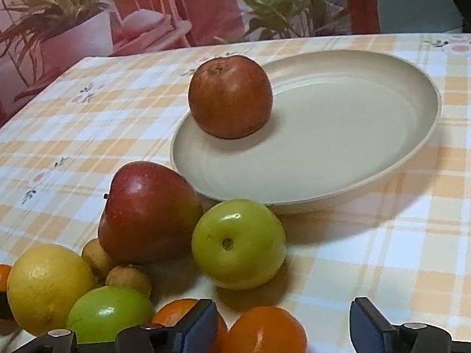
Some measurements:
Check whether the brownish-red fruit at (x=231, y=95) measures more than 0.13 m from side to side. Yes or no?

No.

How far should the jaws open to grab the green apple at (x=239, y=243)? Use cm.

Around 4.8 cm, I'd say.

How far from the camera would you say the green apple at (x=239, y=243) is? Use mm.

Its depth is about 200 mm.

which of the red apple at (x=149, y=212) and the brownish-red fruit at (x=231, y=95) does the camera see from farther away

The brownish-red fruit, it's more distant.

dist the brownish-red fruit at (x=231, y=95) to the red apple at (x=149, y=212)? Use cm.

My estimate is 12.2 cm.

